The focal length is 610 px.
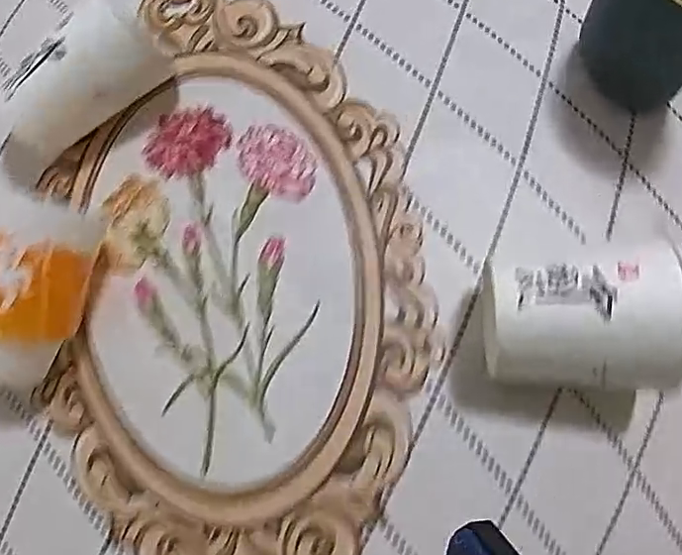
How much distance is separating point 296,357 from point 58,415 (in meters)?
0.13

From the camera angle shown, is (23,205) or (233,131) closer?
(23,205)

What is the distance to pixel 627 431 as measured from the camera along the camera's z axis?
28.2cm

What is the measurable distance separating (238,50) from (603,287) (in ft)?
0.78

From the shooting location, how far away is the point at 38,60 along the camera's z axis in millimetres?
275

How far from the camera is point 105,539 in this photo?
27.2cm

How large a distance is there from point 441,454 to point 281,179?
0.16 meters

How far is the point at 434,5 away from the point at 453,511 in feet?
0.93

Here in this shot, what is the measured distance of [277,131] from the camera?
32.5 cm

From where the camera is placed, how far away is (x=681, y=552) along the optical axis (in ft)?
0.87

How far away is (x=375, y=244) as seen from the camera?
0.31 m

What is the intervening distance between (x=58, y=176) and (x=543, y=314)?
26.9 centimetres

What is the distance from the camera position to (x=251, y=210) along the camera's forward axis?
0.31 metres

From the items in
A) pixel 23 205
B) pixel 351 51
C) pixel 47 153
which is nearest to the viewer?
pixel 23 205

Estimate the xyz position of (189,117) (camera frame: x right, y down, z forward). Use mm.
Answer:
(-82, -92, 329)

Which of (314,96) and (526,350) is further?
(314,96)

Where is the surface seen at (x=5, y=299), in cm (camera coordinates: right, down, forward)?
(-14.6, 0.8, 23.8)

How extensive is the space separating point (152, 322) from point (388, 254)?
0.12 metres

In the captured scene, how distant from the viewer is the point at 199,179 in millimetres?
319

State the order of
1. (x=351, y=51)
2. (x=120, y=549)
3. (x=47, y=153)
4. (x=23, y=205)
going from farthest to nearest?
(x=351, y=51), (x=47, y=153), (x=120, y=549), (x=23, y=205)

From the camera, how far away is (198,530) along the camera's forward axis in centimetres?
27.4

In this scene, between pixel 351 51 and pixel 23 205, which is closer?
pixel 23 205

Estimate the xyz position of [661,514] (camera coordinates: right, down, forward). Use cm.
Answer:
(17.6, 11.4, 27.1)
